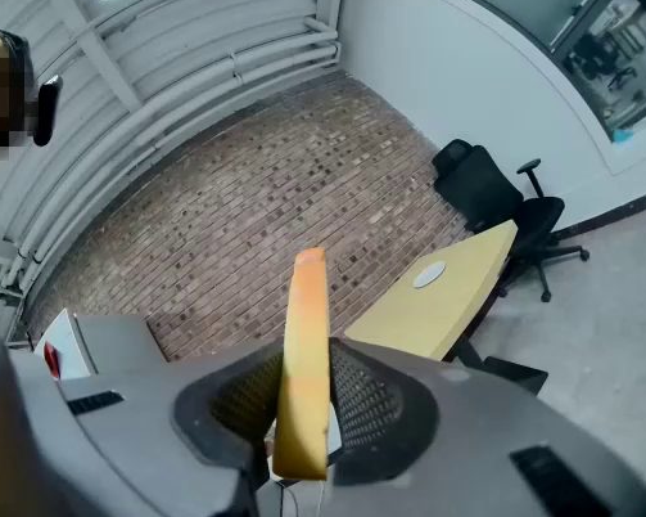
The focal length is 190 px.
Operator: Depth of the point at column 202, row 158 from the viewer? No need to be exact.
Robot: 1.3 m
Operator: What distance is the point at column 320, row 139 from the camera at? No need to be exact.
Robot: 1.4 m
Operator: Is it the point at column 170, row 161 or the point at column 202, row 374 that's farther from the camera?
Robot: The point at column 170, row 161
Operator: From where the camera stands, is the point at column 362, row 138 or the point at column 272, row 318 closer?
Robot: The point at column 272, row 318
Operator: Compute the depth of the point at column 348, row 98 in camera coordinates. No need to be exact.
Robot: 1.6 m
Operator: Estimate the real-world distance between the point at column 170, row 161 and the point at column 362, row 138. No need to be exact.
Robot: 1.7 m
